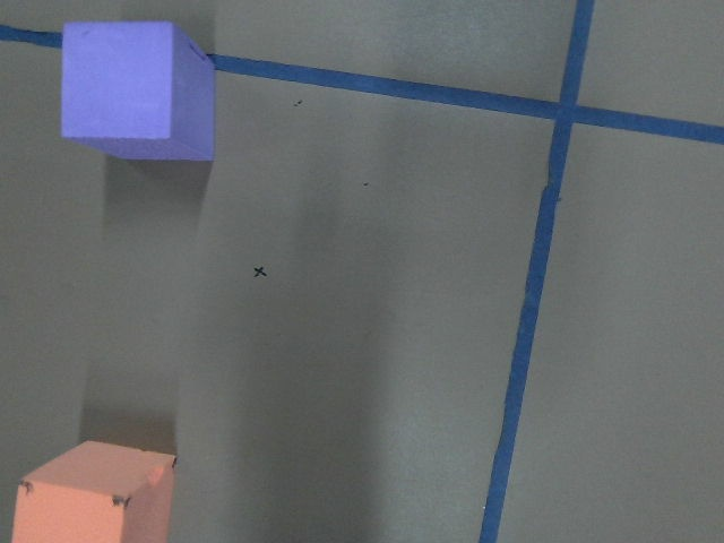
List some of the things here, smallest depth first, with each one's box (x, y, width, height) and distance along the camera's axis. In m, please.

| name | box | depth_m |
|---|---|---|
| purple cube | [61, 21, 154, 140] | 0.267 |
| pink cube | [11, 441, 164, 102] | 0.270 |

